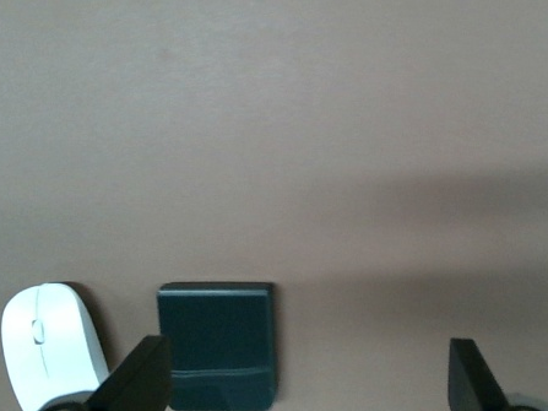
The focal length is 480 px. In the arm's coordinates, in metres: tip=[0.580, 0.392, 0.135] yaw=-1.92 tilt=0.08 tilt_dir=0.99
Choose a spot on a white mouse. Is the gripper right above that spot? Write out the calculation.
White mouse: at (54, 358)
Where the gripper would land: (342, 249)
Error right in the picture ≈ -0.181 m
Error up in the picture ≈ -0.065 m
Picture right, in the arm's axes = (cos(yaw), sin(yaw)) = (cos(-1.92), sin(-1.92)) = (-0.342, -0.940)
Picture up, in the arm's axes = (-sin(yaw), cos(yaw)) = (0.940, -0.342)
Move = error right × picture right + error up × picture up = -0.181 × (-0.342, -0.940) + (-0.065) × (0.940, -0.342) = (0.001, 0.192) m
New position = tip + move = (0.580, 0.392) + (0.001, 0.192) = (0.581, 0.584) m
Distance to move = √(0.001² + 0.192²) = 0.192 m
Lined up (within 0.02 m)? 0.192 ≥ 0.02, so no
